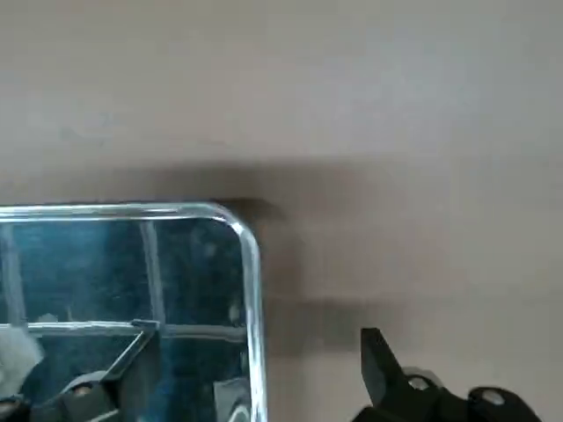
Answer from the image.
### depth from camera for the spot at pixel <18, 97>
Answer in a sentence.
Relative to the camera, the spot at pixel <18, 97> sits at a depth of 0.168 m.

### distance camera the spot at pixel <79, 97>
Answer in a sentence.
Seen from the camera, the spot at pixel <79, 97> lies at a depth of 0.165 m.

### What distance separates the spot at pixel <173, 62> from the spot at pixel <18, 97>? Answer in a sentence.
Between the spot at pixel <173, 62> and the spot at pixel <18, 97>, the distance is 0.082 m.

